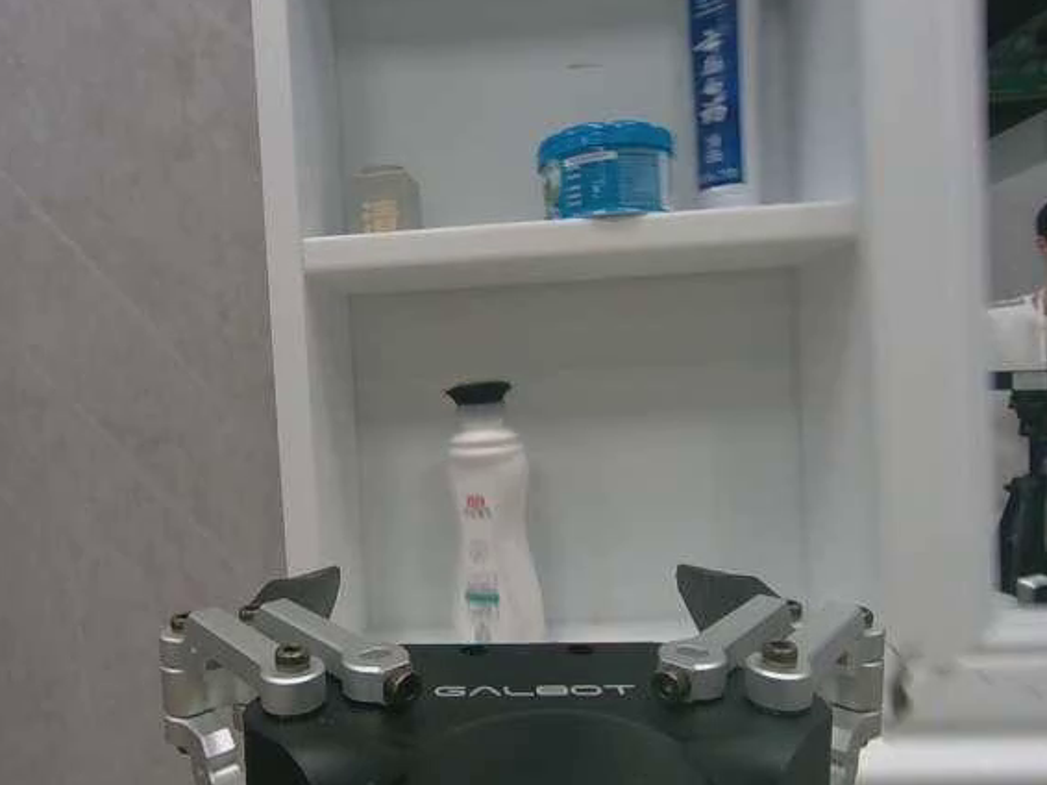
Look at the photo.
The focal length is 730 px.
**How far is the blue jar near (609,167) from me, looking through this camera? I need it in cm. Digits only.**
34.0

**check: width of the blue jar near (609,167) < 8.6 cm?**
yes

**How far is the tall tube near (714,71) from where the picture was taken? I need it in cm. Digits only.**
39.3

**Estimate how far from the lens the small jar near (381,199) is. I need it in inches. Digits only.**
15.1

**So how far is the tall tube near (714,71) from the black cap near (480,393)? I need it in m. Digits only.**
0.218

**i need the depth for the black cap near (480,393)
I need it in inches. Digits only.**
14.7

